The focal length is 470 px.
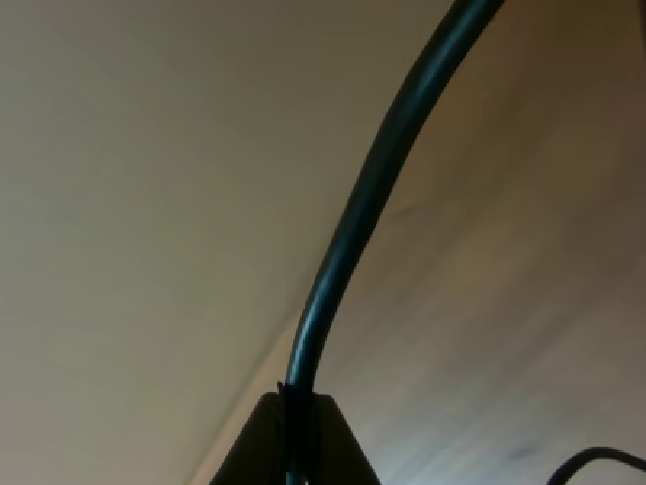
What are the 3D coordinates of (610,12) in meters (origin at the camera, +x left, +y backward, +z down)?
(-0.209, -0.351, -0.168)

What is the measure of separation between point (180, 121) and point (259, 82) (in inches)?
2.92

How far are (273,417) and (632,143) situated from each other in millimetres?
345

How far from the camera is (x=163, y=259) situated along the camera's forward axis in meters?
0.453

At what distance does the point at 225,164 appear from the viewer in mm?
429

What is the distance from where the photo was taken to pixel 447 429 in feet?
1.300

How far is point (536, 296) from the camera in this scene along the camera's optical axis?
36.0cm

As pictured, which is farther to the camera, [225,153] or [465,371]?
[225,153]

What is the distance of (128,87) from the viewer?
1.140 ft

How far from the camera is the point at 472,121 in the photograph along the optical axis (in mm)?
424

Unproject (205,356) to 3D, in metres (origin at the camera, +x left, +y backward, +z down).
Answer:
(0.143, -0.561, 0.138)

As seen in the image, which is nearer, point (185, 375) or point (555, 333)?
point (555, 333)

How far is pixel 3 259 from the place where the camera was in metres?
0.372

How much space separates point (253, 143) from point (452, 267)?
210 millimetres

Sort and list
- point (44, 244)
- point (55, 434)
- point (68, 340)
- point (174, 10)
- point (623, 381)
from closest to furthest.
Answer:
1. point (623, 381)
2. point (174, 10)
3. point (44, 244)
4. point (68, 340)
5. point (55, 434)

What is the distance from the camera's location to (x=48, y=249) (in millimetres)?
388

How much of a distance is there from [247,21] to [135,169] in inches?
5.92

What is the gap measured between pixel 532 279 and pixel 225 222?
280 mm

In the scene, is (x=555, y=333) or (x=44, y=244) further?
(x=44, y=244)

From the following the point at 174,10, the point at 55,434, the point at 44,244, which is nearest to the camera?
the point at 174,10

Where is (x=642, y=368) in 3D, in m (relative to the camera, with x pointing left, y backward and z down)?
(-0.202, -0.306, 0.080)

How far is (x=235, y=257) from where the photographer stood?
0.499 m

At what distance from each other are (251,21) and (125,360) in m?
0.369
